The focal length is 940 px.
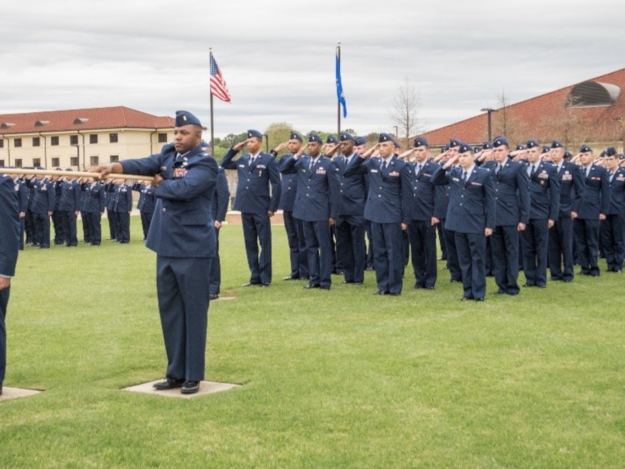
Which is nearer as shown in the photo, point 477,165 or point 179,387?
point 179,387

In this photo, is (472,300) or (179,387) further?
(472,300)

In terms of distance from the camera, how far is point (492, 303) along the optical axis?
1166 centimetres

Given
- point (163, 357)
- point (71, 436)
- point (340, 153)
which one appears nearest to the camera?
point (71, 436)

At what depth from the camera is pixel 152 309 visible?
11.4m

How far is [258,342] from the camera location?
29.5 ft

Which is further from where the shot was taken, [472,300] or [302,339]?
[472,300]

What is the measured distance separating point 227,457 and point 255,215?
8865mm

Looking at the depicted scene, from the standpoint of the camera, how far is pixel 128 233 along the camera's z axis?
79.9 feet

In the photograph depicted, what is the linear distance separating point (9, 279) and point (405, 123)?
124 ft

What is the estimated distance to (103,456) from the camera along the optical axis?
5383 millimetres

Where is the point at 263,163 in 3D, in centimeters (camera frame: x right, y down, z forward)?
(-74, -107, 1418)

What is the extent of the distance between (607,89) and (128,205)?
32.9 m

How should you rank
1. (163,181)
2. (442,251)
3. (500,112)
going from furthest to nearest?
1. (500,112)
2. (442,251)
3. (163,181)

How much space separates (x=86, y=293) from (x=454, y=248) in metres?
5.74

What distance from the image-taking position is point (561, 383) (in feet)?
23.6

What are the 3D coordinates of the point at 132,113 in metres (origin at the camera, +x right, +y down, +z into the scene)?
(-14.75, -9.87, 76.52)

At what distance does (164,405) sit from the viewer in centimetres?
659

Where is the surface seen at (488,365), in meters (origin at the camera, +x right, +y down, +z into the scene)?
(1.44, 1.07, 7.79)

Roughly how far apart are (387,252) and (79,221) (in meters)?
27.3

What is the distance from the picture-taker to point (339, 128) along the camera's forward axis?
30087 mm

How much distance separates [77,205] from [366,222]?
12.1m

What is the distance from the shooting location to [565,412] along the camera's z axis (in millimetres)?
6332
